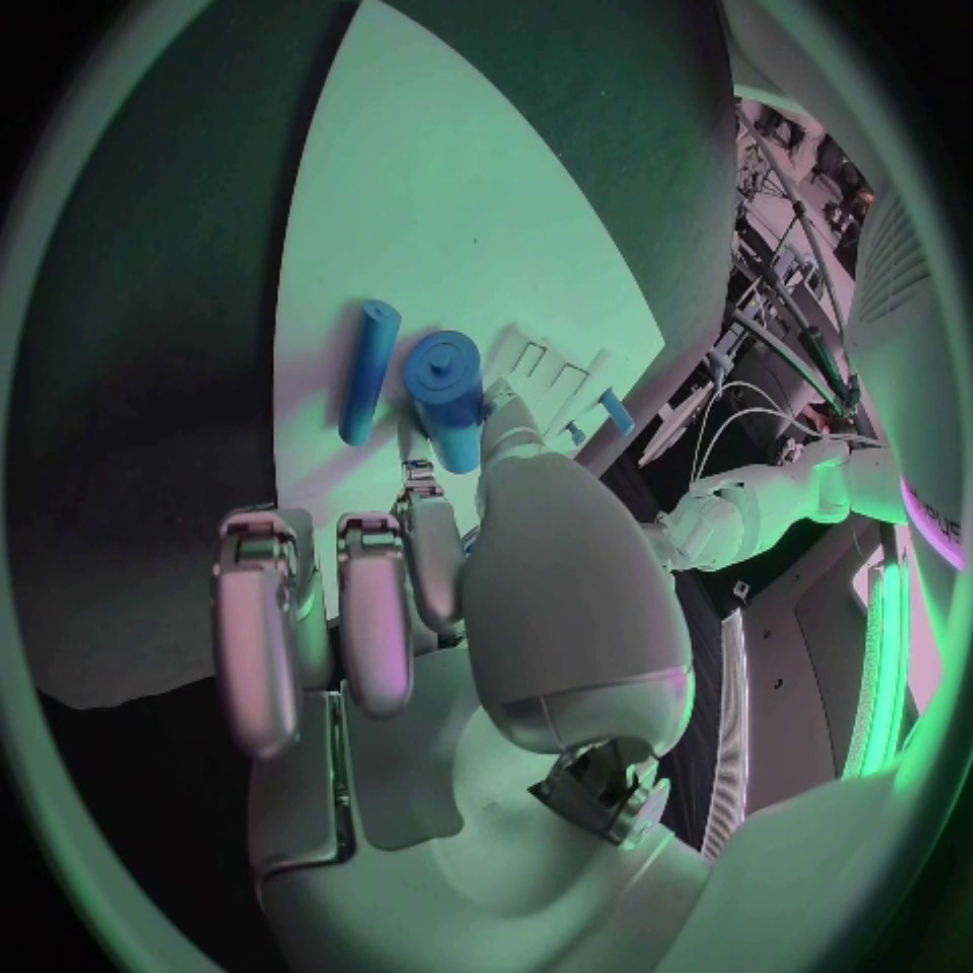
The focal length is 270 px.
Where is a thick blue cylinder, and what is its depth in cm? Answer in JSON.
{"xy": [446, 396], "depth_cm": 10.5}
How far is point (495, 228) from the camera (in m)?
0.09
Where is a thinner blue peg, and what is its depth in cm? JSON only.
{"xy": [369, 369], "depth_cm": 8.9}
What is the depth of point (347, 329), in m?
0.09
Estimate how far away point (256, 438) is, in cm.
9.4
